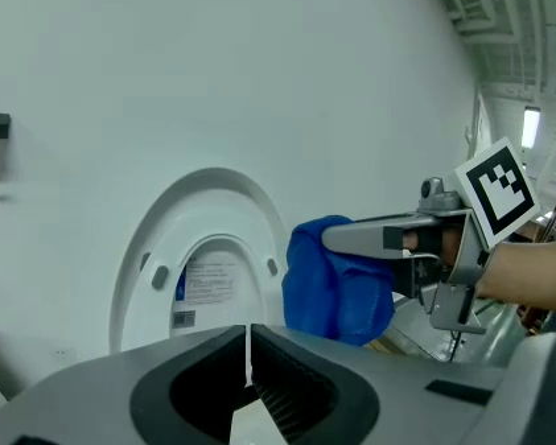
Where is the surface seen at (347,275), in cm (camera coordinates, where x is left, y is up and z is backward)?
(-6.6, -4.9, -18.4)

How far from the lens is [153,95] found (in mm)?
314

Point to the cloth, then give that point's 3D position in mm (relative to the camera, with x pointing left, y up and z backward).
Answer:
(336,277), at (-57, -54, -191)

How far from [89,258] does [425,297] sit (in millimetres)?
568

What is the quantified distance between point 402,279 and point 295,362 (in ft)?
0.581

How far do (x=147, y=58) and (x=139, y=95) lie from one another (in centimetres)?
8.1

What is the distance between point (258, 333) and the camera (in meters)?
0.096

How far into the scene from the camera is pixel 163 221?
0.329 m

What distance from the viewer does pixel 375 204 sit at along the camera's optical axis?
80.1 centimetres

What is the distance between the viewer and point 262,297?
486 millimetres

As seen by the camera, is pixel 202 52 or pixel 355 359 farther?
pixel 202 52

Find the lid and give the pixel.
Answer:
(211,260)

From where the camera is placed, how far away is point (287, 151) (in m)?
0.518

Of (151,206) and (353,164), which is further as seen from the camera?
(353,164)

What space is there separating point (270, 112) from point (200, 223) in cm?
31.8

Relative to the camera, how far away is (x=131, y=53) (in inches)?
10.27

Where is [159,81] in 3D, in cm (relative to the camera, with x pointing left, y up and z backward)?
(22.9, 28.9, -31.0)

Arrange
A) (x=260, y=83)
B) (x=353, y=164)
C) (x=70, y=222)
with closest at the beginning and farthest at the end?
(x=70, y=222)
(x=260, y=83)
(x=353, y=164)

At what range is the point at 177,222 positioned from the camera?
34.8 centimetres
